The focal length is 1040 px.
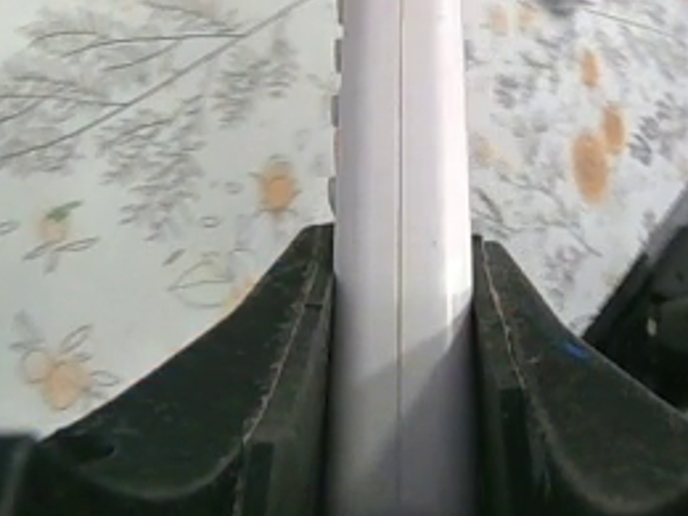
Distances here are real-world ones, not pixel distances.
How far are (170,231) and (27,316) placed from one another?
0.178 ft

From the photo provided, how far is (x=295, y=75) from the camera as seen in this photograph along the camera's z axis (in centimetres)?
36.8

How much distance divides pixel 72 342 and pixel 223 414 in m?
0.22

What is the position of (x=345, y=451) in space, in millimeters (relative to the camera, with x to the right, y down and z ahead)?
(0, 20, 110)

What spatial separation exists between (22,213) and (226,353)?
0.20 meters

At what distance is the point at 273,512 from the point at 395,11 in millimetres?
74

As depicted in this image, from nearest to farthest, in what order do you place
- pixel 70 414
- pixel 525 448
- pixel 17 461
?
1. pixel 17 461
2. pixel 525 448
3. pixel 70 414

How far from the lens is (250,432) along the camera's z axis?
8.2 centimetres

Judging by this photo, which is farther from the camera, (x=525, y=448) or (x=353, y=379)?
(x=353, y=379)

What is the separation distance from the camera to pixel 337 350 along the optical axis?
11.6 cm

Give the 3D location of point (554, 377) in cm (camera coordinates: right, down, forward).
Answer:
(1.9, 1.0, 9.2)

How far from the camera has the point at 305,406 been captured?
3.86 inches

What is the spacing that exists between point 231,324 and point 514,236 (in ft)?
1.24

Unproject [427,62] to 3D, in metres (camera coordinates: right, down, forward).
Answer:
(0.011, -0.025, 0.131)

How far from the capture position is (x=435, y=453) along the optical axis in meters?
0.11

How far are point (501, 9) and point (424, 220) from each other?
38.7 cm

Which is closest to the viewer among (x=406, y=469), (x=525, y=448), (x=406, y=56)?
(x=525, y=448)

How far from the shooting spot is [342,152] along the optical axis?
12.8cm

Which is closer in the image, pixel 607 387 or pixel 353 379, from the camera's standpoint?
pixel 607 387

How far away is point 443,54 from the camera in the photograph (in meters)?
0.13

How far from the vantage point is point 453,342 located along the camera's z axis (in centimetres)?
11.4

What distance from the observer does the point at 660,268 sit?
0.59m

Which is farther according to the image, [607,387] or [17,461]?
[607,387]
